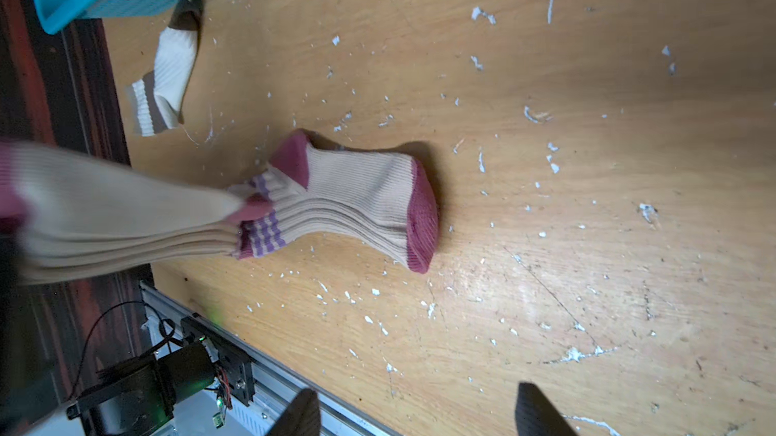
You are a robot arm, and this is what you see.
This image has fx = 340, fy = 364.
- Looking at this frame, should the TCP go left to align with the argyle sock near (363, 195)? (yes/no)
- Yes
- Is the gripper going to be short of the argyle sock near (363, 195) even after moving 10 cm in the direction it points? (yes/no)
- Yes
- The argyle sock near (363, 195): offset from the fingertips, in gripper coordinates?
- Left 3.6 cm, down 2.3 cm and forward 18.2 cm
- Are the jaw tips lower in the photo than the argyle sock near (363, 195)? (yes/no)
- Yes
